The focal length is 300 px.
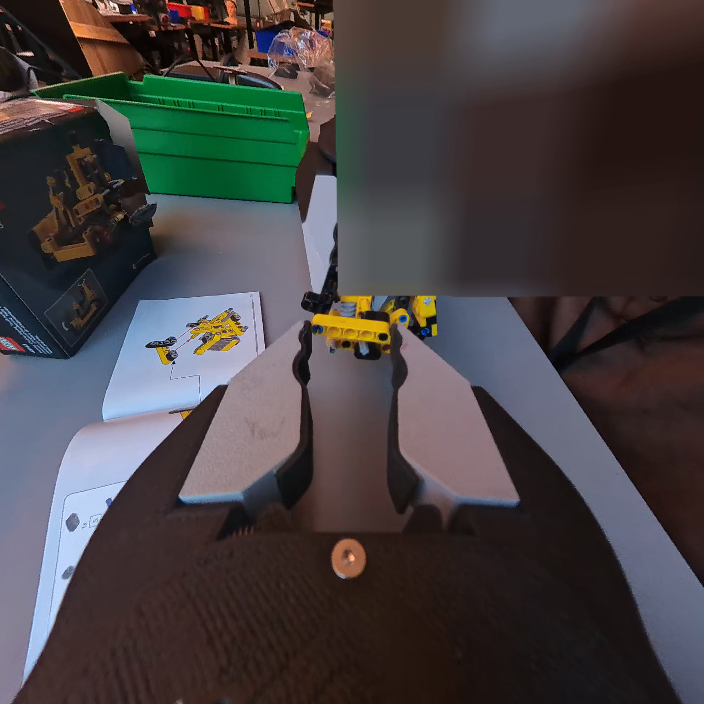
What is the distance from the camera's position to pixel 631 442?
8.33 inches

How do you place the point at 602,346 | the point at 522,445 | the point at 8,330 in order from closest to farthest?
the point at 522,445, the point at 8,330, the point at 602,346

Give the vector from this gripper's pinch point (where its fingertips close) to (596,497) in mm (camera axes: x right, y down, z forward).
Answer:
(150, 104, 29)

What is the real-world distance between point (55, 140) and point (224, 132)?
0.710 feet

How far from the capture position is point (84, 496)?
138mm

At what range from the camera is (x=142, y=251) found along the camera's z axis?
0.285 metres

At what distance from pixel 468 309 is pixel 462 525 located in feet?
0.877

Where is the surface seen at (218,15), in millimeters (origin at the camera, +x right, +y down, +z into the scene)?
(-1947, -4907, 4304)

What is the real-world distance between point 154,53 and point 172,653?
15.123 ft

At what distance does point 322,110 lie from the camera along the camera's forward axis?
75.9 centimetres

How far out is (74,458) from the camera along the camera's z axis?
0.146 m

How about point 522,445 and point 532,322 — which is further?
point 532,322

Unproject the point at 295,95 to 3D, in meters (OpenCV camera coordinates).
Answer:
(-0.093, -0.423, 0.487)

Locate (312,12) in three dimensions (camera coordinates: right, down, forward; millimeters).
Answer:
(-508, -4418, 3841)

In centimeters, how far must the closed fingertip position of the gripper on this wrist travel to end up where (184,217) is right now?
34.2

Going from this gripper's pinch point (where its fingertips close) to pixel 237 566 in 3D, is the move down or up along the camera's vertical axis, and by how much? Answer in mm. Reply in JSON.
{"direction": "down", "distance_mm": 50}

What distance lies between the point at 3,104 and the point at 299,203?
0.202 metres

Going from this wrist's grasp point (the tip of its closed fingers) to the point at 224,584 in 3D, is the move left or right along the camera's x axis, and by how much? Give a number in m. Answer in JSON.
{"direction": "left", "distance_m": 0.020}

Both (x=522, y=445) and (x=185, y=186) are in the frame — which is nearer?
(x=522, y=445)

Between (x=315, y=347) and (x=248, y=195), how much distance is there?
0.991ft

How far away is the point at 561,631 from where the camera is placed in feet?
0.138

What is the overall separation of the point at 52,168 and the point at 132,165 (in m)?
0.091

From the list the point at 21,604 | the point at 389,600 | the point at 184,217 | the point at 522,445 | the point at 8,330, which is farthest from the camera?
the point at 184,217

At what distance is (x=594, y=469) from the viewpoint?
19.3 cm

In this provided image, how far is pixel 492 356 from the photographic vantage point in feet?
0.842

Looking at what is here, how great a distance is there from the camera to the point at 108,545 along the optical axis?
5.5cm

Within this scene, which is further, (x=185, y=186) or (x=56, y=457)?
(x=185, y=186)
